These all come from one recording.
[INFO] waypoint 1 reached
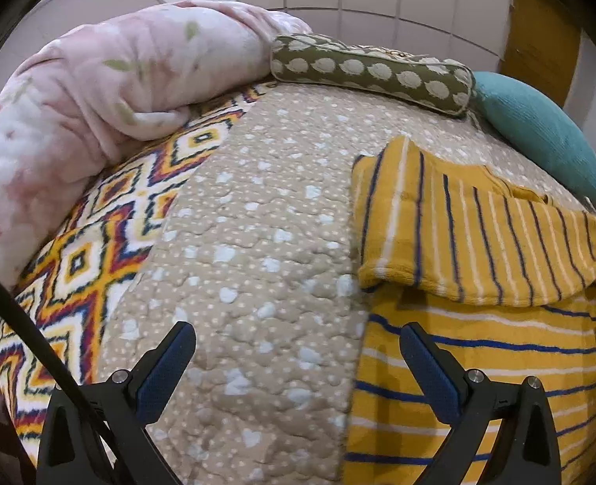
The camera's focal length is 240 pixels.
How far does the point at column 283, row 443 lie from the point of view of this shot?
Approximately 104 mm

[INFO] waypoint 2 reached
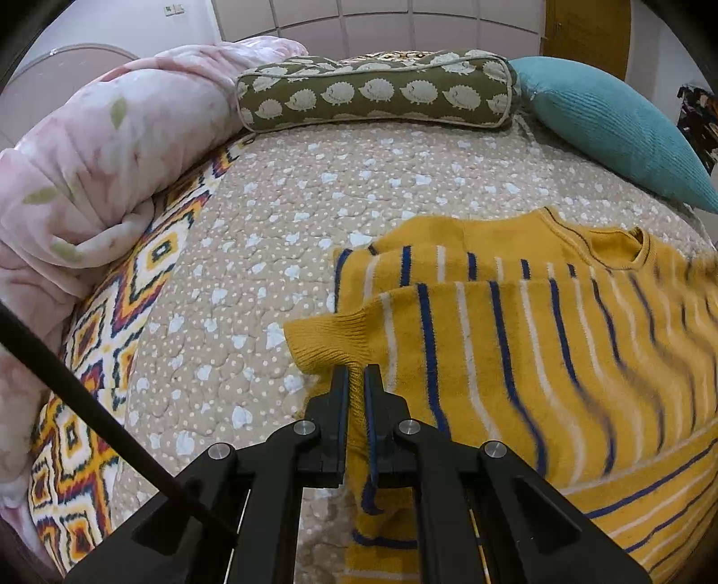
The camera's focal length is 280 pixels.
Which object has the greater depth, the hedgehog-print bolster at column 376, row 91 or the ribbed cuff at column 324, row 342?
The hedgehog-print bolster

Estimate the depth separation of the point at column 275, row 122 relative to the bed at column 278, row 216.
Approximately 93 mm

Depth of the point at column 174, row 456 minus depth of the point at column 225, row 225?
Approximately -116 mm

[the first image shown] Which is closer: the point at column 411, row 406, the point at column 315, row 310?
The point at column 411, row 406

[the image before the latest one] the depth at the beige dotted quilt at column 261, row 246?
Approximately 186 mm

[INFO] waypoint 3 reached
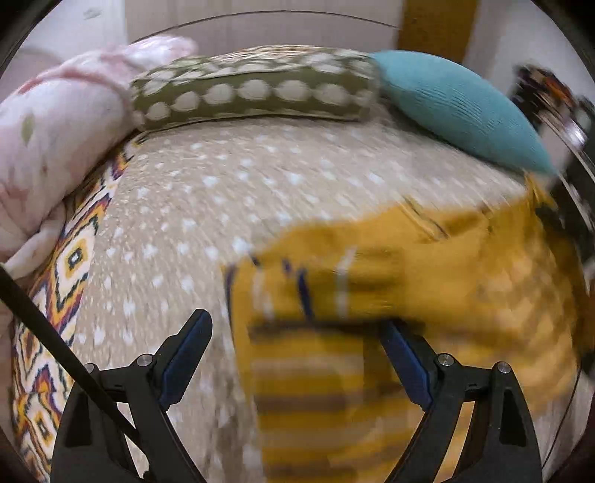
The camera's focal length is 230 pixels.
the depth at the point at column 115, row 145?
Approximately 296 mm

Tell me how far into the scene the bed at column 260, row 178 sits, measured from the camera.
Approximately 240 mm

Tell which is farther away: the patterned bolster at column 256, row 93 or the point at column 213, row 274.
The patterned bolster at column 256, row 93

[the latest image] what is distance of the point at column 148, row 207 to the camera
Approximately 219 mm

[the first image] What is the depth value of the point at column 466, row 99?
Approximately 298 mm

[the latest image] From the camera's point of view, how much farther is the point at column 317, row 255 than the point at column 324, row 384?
Approximately 50 mm

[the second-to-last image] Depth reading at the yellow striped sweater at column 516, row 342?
Approximately 130 mm

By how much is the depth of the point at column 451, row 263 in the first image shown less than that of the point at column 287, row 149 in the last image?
124 mm

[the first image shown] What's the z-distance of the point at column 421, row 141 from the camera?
Approximately 295 mm

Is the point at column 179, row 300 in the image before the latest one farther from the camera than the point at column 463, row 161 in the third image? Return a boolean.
False

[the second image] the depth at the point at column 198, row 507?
Approximately 40 mm

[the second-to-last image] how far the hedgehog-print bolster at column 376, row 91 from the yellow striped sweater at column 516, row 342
Approximately 323 mm

